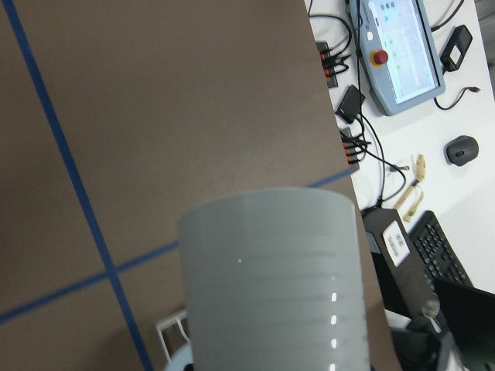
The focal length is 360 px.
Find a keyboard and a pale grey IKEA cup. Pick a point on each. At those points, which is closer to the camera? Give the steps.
Keyboard: pixel (427, 236), depth ≈ 83.7 cm
Pale grey IKEA cup: pixel (271, 255), depth ≈ 10.4 cm
Comparison: 10.4 < 83.7
Closer: pale grey IKEA cup
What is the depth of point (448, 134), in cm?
90.7
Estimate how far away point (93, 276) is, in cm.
41.5
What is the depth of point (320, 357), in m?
0.104
